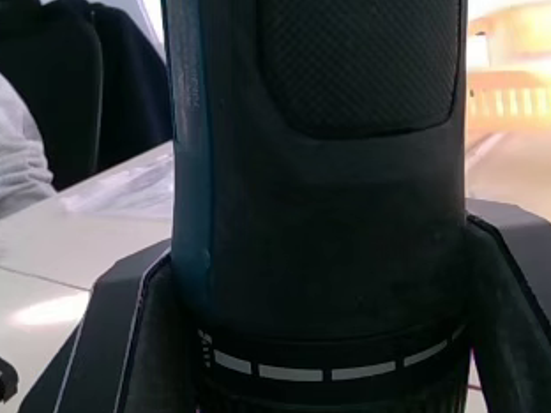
Please tell me the depth of point (x=369, y=202) as seen from the camera. I need it in centimetres. No need to be exact. Return JSON.
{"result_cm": 7}
What's the camera depth reading for point (x=212, y=269) (centimetres)? No need to be exact. Return JSON.
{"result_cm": 8}
Where along the depth axis is point (x=239, y=36), counting from the camera (centimetres)? No need to be exact. Return JSON.
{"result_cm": 7}
Distance from camera to point (x=320, y=285): does it exceed 4 centimetres? Return JSON.
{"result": true}
Is point (x=407, y=399) in excess of 20 centimetres from the lens? Return JSON.
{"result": false}
the camera and point (x=458, y=239) less than 10 centimetres apart? Return JSON.
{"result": true}
Tell me how far into the scene point (x=214, y=43) sits, measured from the camera. I need it in centimetres. No need to be exact. Return JSON.
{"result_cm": 7}
